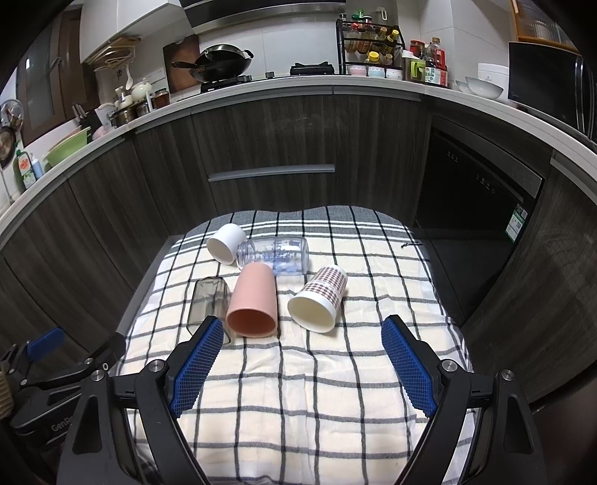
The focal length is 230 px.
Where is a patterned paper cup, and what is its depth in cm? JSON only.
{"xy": [313, 307], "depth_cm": 31.0}
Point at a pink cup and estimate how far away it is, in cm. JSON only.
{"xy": [253, 292], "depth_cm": 32.2}
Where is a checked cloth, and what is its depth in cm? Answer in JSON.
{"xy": [297, 404], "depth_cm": 25.5}
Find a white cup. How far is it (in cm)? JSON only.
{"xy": [222, 244], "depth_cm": 42.4}
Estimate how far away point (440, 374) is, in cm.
6.6
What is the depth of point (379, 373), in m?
0.277
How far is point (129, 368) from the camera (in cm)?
28.3
